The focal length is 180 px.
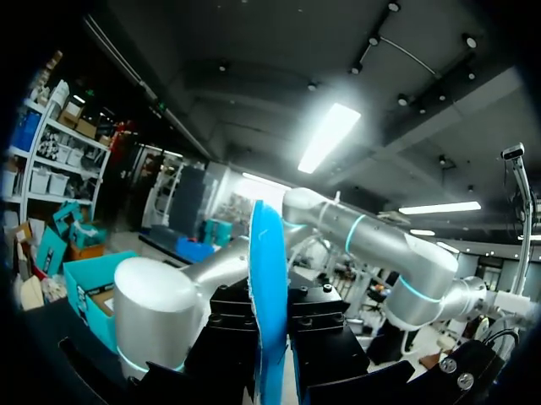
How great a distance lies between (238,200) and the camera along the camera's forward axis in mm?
6158

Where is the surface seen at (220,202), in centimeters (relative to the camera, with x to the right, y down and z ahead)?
(-206.6, -25.2, 610.2)

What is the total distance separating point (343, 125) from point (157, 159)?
469.7 cm

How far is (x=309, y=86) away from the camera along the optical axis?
2174 millimetres

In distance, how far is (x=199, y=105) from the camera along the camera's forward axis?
3.44m

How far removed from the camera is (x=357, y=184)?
5.20 m

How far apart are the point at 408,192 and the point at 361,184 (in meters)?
1.54

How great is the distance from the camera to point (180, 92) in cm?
258.3

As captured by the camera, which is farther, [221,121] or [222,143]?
[222,143]

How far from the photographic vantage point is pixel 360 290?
1.76 meters

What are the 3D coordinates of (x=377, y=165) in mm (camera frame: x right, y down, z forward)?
(2314, -1018, 3642)

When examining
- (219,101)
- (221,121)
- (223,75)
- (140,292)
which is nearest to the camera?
(140,292)

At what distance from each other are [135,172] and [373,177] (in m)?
6.26

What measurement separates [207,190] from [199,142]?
3904 millimetres

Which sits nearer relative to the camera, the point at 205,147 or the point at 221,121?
the point at 221,121

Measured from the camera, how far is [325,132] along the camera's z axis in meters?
2.00

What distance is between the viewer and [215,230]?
196.6 centimetres
